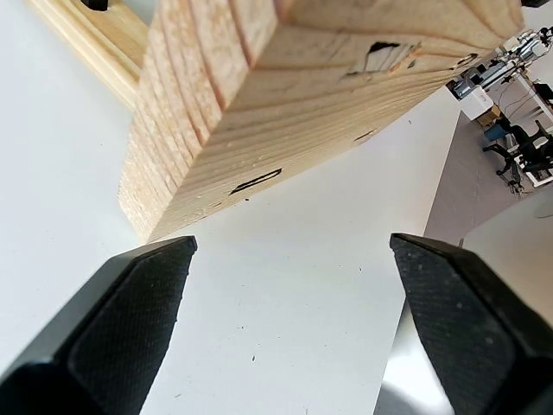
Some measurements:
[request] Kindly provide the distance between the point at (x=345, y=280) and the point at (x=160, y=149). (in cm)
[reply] about 15.3 centimetres
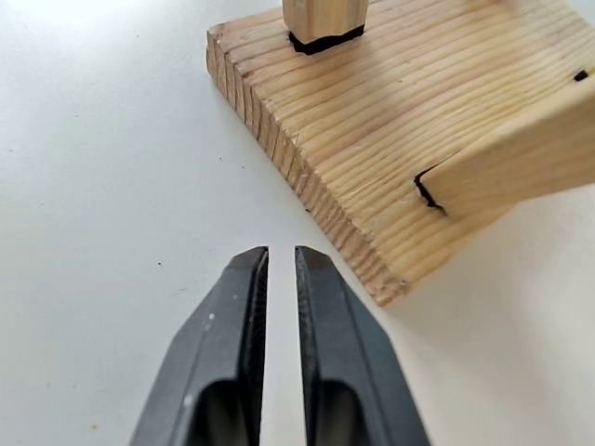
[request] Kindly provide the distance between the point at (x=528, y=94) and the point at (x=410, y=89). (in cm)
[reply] about 6.7 centimetres
